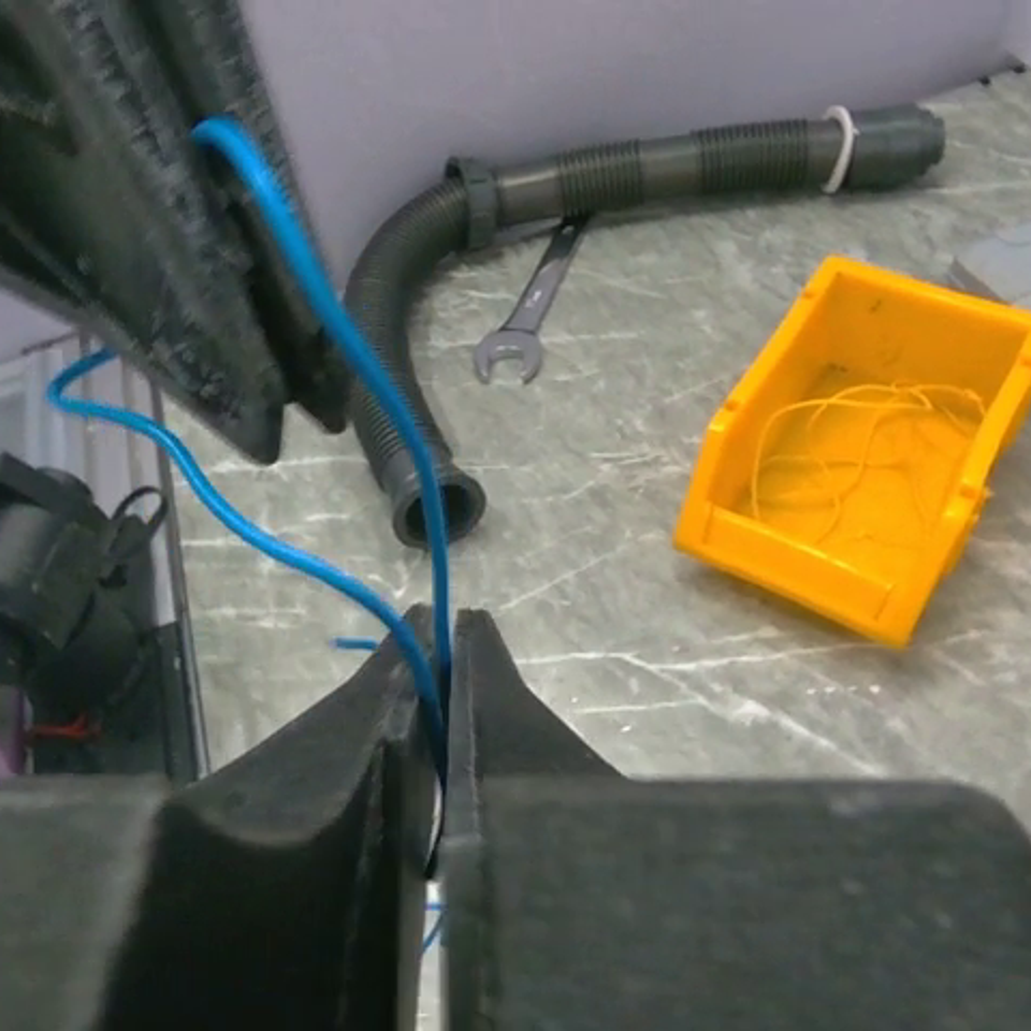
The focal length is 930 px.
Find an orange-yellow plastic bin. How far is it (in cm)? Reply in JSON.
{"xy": [862, 430], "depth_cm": 52.8}
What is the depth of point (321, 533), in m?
0.552
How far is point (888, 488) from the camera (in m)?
0.504
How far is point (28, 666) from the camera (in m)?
0.421
